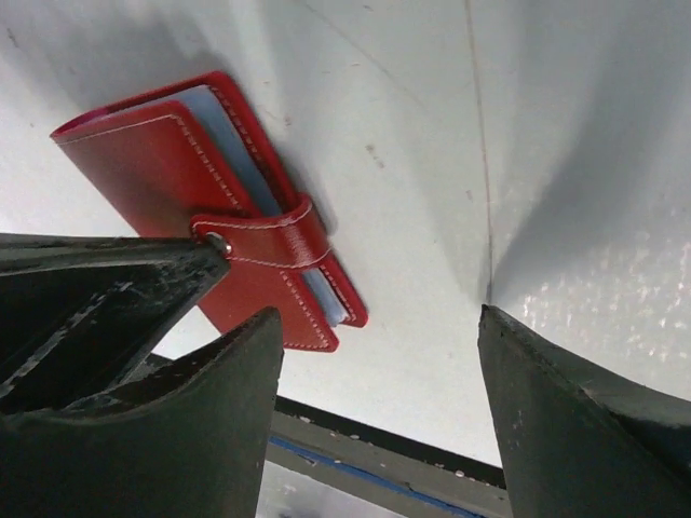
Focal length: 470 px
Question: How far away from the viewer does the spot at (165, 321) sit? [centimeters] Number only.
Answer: 15.7

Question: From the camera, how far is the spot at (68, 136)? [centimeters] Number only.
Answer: 15.4

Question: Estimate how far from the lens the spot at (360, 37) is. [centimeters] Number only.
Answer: 10.3

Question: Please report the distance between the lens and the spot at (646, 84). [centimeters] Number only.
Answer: 8.3

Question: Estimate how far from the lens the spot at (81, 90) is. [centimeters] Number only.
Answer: 16.2

